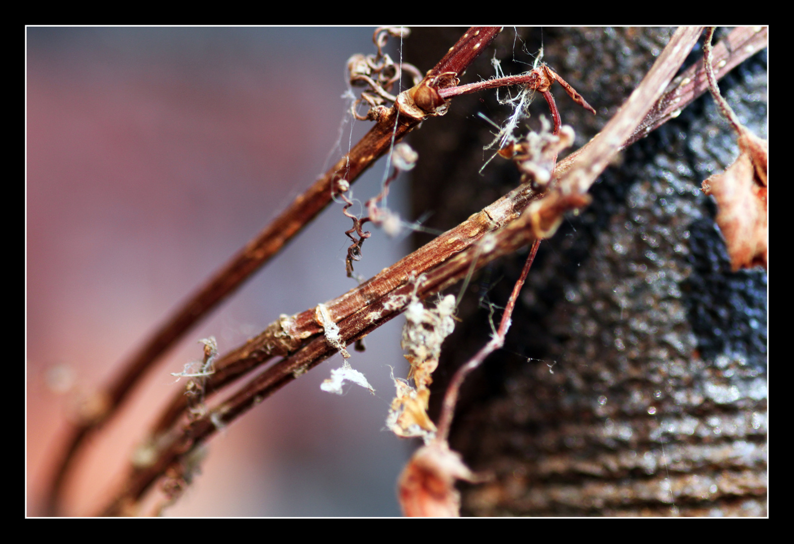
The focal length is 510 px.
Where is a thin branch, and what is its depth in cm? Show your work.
Position in the image: (361, 294)
Edge pixels: (152, 434), (590, 145)
Span in the image = sqrt((590 - 152)^2 + (434 - 145)^2) = 525 px
Physical span ≈ 7.9 cm
Distance from the camera = focal length * physical span / span in the image = 510 * 7.9 / 525 = 7.7 cm
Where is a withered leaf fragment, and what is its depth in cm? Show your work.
Position in the image: (742, 203)
Edge pixels: (742, 266), (744, 126)
Span in the image = sqrt((744 - 742)^2 + (266 - 126)^2) = 140 px
Physical span ≈ 2.2 cm
Distance from the camera = focal length * physical span / span in the image = 510 * 2.2 / 140 = 8.0 cm
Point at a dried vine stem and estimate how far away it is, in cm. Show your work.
Position in the image: (438, 276)
Edge pixels: (108, 510), (700, 32)
Span in the image = sqrt((700 - 108)^2 + (510 - 32)^2) = 761 px
Physical span ≈ 10.9 cm
Distance from the camera = focal length * physical span / span in the image = 510 * 10.9 / 761 = 7.3 cm
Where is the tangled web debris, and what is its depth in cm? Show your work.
Position in the image: (421, 366)
Edge pixels: (405, 436), (445, 296)
Span in the image = sqrt((445 - 405)^2 + (436 - 296)^2) = 146 px
Physical span ≈ 2.1 cm
Distance from the camera = focal length * physical span / span in the image = 510 * 2.1 / 146 = 7.3 cm
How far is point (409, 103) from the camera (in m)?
0.08
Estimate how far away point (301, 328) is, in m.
0.08
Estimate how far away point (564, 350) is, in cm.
10.6
